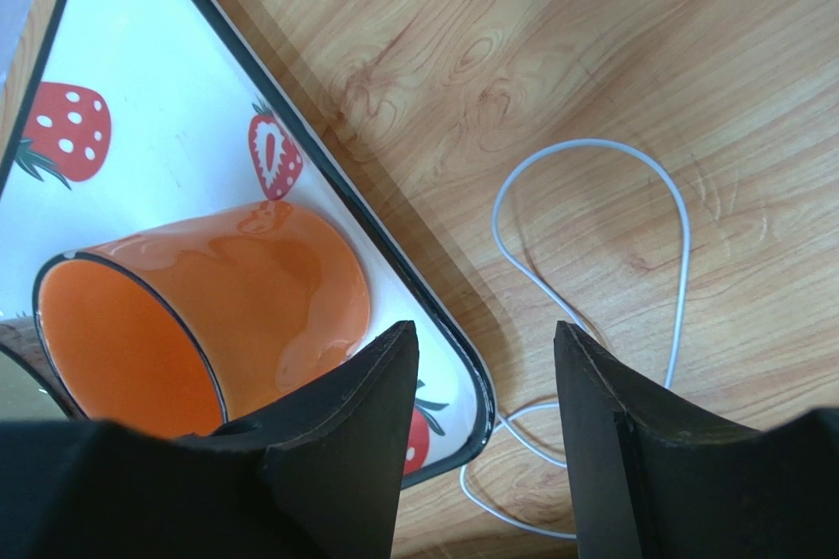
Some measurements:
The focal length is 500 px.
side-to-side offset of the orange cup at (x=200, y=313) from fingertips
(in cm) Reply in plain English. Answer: Seen from the wrist camera, the orange cup at (x=200, y=313) is offset from the fingertips by 8.4 cm left.
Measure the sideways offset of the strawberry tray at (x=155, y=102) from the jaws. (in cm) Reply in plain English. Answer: The side-to-side move that centers the gripper on the strawberry tray at (x=155, y=102) is 15.4 cm left.
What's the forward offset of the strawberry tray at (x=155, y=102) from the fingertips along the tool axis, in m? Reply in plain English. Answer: The strawberry tray at (x=155, y=102) lies ahead of the gripper tips, along the gripper axis, by 0.128 m.
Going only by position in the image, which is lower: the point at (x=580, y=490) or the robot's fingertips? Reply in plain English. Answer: In the image, the point at (x=580, y=490) appears lower than the robot's fingertips.
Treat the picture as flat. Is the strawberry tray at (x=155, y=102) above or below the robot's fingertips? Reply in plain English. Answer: In the picture, the strawberry tray at (x=155, y=102) is above the robot's fingertips.
